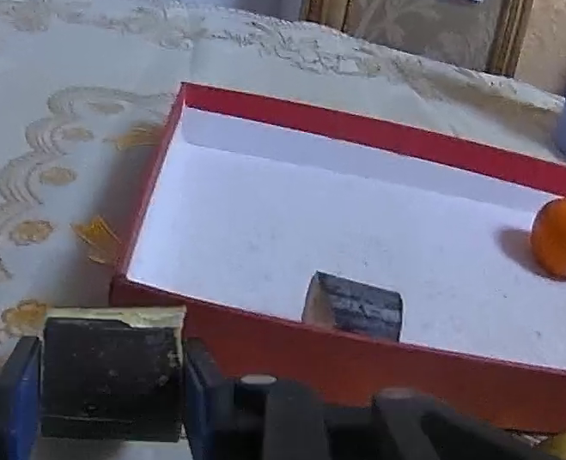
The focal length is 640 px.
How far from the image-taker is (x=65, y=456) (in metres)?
0.162

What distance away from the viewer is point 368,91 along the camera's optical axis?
1.728 ft

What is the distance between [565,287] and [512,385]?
14.0 cm

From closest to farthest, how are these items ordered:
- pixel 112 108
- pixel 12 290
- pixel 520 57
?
pixel 12 290, pixel 112 108, pixel 520 57

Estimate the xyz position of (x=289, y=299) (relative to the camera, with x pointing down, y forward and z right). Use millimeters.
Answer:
(27, 251, 3)

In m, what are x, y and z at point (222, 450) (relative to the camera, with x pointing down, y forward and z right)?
(0.037, 0.103, -0.009)

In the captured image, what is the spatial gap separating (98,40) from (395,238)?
0.308 m

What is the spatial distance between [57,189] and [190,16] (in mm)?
390

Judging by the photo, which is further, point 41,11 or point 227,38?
point 227,38

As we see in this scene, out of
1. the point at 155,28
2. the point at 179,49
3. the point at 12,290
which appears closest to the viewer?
the point at 12,290

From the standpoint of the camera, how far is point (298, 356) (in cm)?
19.1

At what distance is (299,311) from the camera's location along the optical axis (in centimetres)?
24.6

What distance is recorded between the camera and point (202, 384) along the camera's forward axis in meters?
0.115

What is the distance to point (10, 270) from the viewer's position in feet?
0.727

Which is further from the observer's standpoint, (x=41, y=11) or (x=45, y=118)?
(x=41, y=11)

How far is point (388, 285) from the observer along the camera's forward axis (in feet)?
0.913

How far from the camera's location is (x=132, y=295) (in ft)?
0.601

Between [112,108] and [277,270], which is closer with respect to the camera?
[277,270]

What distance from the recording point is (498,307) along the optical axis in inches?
11.20

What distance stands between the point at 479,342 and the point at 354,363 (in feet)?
0.297

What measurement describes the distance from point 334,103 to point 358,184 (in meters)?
0.147

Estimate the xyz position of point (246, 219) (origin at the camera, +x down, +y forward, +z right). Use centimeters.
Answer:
(-0.5, 29.5, -1.7)

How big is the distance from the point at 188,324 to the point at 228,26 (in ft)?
1.611
